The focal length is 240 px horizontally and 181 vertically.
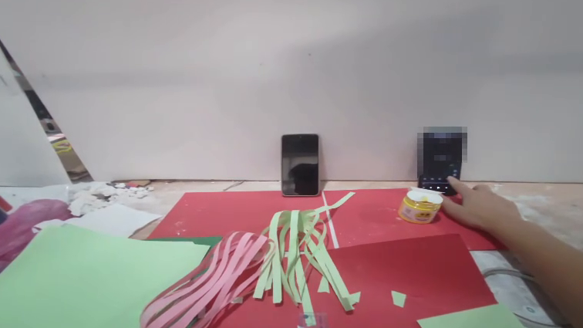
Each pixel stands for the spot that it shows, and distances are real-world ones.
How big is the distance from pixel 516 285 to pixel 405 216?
0.169 m

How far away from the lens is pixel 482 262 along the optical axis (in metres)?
0.308

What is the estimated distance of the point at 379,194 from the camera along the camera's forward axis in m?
0.493

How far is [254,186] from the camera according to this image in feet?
1.800

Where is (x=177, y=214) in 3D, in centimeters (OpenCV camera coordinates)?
(-21.2, 12.5, 43.5)

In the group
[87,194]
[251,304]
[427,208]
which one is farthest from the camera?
[87,194]

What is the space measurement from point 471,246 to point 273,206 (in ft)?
1.057

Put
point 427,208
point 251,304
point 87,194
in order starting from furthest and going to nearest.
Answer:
point 87,194 > point 427,208 > point 251,304

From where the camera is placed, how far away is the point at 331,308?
0.787 feet

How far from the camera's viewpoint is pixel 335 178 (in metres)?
0.567

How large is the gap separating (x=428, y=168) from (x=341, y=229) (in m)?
0.249

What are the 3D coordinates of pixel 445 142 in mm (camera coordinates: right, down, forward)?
(290, -50, 483)

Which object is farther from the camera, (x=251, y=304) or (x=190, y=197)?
(x=190, y=197)

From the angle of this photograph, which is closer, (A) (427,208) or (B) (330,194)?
(A) (427,208)

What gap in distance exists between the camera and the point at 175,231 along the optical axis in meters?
0.384

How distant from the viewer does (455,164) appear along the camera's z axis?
47.7cm

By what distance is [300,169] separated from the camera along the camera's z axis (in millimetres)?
487

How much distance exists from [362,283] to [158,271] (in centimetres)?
25.8

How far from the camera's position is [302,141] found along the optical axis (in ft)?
1.622

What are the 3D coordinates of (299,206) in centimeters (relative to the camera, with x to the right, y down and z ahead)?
(1.5, 11.1, 46.4)

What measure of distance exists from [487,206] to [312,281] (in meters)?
0.305

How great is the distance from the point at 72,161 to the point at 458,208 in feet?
2.611
